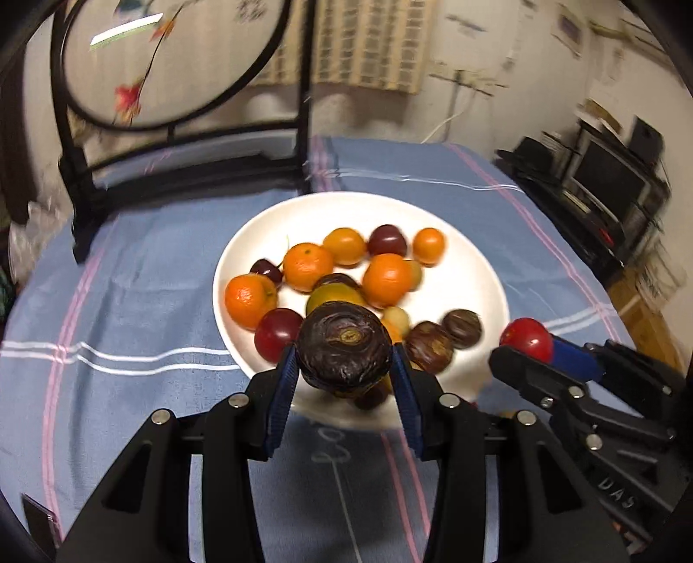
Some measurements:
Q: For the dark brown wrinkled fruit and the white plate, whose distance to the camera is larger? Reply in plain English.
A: Ranking the dark brown wrinkled fruit and the white plate by depth, the farther comes out as the white plate.
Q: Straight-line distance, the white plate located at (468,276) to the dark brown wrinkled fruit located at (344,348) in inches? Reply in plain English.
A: Measured point to point, the white plate and the dark brown wrinkled fruit are 8 inches apart.
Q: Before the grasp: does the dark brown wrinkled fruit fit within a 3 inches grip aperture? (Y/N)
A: Y
